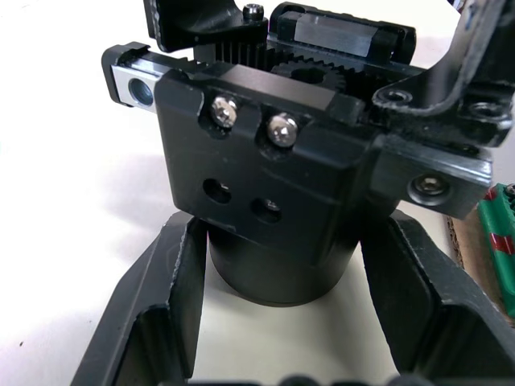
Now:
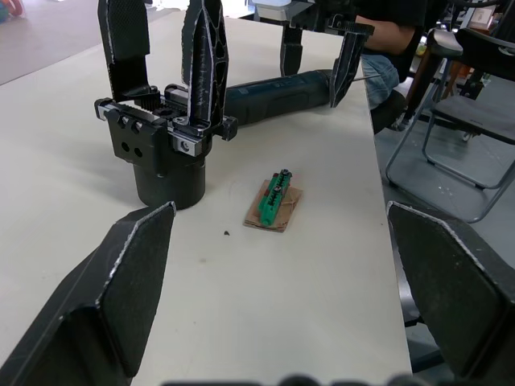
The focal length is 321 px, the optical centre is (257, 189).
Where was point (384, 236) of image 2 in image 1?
out of view
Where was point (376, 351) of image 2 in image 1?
out of view
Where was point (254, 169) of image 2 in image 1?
hidden
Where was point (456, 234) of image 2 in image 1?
on the gripper
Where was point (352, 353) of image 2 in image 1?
out of view
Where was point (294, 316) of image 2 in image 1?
out of view
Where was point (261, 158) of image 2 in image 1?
hidden
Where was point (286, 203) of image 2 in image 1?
out of view
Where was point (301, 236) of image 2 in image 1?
out of view
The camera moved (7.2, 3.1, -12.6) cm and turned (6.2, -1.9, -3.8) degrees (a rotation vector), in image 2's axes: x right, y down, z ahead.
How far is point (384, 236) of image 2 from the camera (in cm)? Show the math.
Match in image 1: out of view, so can't triangulate
Depth ~ 22.3 cm
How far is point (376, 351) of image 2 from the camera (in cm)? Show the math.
Match in image 1: out of view, so can't triangulate
Depth ~ 15.9 cm
